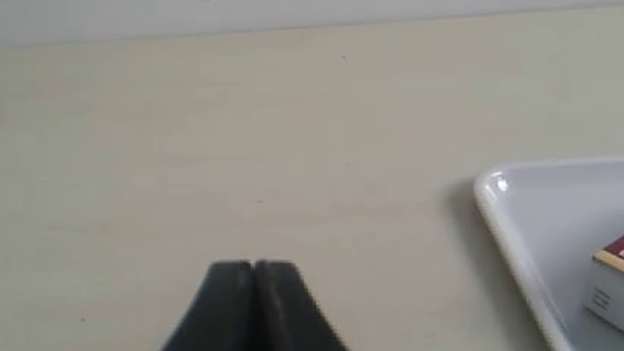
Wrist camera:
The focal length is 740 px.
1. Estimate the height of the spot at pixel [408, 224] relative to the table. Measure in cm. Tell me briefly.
Its height is 0.0 centimeters.
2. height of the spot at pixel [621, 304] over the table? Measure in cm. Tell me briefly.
It's 1.9 centimeters up.
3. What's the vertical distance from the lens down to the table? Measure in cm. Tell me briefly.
It's 27.6 centimeters up.
